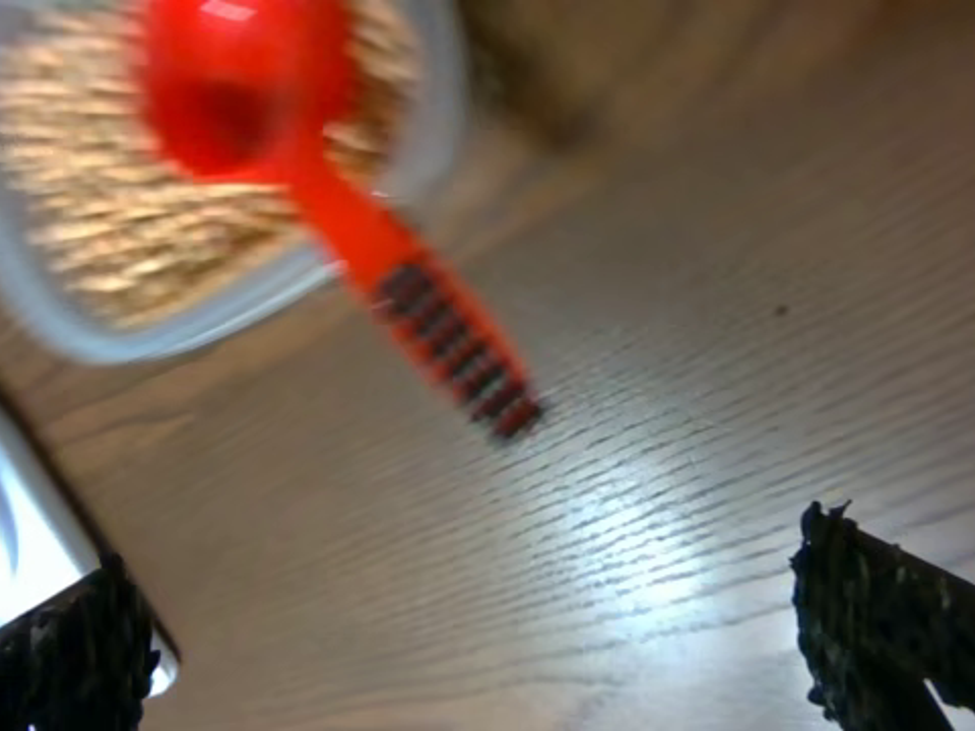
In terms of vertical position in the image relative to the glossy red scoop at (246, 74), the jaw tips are further down.
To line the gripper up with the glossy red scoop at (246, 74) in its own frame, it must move 68 millimetres up.
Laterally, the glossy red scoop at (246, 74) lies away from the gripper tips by 55 millimetres to the left.
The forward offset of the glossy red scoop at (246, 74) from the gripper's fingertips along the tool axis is 124 millimetres.
